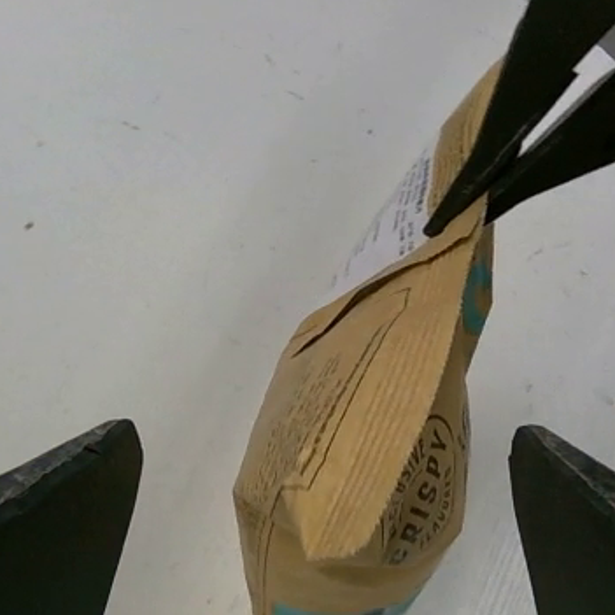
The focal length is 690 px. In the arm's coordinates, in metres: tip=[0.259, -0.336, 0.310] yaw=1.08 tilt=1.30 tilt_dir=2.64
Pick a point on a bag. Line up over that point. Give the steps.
Bag: at (360, 512)
Where the gripper would land: (321, 453)
Error right in the image ≈ 0.008 m
Error up in the image ≈ -0.016 m
Image right, in the arm's axes = (cos(yaw), sin(yaw)) = (cos(1.08), sin(1.08)) = (0.471, 0.882)
Image up, in the arm's axes = (-sin(yaw), cos(yaw)) = (-0.882, 0.471)
Move = error right × image right + error up × image up = 0.008 × (0.471, 0.882) + (-0.016) × (-0.882, 0.471) = (0.018, 0.000) m
Target = tip + move = (0.259, -0.336) + (0.018, 0.000) = (0.277, -0.336) m
Distance to move = √(0.018² + 0.000²) = 0.018 m
Lined up before the move (within 0.02 m)? 0.018 < 0.02, so yes
